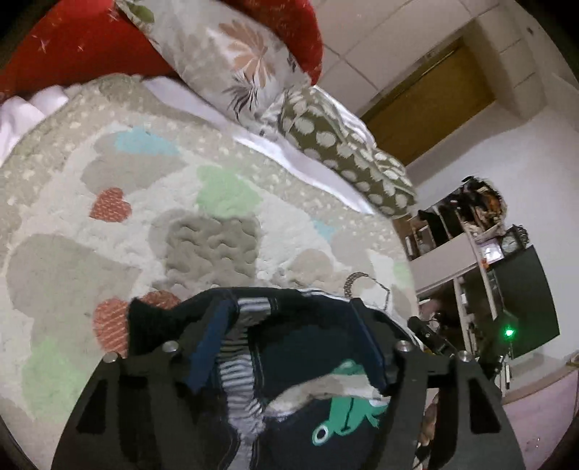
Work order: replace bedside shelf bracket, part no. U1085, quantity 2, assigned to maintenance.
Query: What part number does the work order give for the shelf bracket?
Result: U1085
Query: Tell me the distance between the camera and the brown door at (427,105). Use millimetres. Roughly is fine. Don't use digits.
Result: one thousand eight hundred twenty-seven millimetres
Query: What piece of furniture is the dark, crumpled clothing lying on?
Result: The bed
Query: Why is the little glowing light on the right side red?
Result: It isn't red; it glows green.
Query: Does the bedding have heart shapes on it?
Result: Yes, it does.
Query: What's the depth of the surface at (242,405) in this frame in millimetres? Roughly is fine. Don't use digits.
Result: one hundred sixty-three millimetres
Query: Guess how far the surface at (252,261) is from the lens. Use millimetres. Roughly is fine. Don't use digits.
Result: two hundred forty-six millimetres
